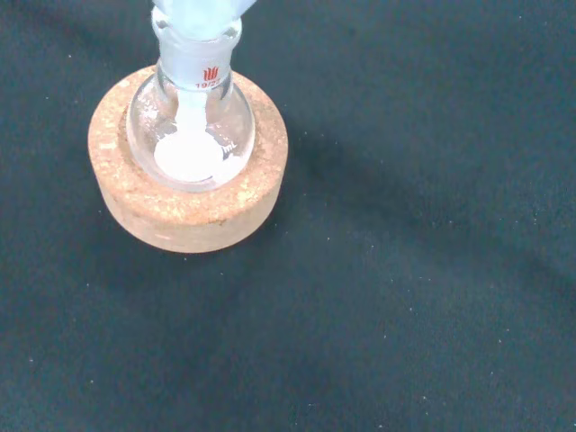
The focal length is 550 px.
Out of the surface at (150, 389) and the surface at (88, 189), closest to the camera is the surface at (150, 389).
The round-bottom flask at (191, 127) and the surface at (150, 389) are 4 inches apart.
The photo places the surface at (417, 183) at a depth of 10 inches.
